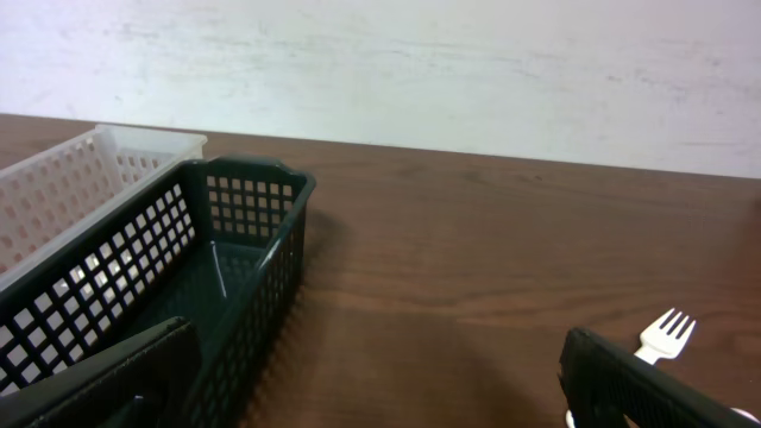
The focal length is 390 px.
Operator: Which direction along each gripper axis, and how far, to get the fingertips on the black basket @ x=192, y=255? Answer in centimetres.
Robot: In the gripper frame, the offset from the fingertips to the black basket @ x=192, y=255 is 17.7 centimeters to the left, 11.7 centimeters down and 24.2 centimeters forward.
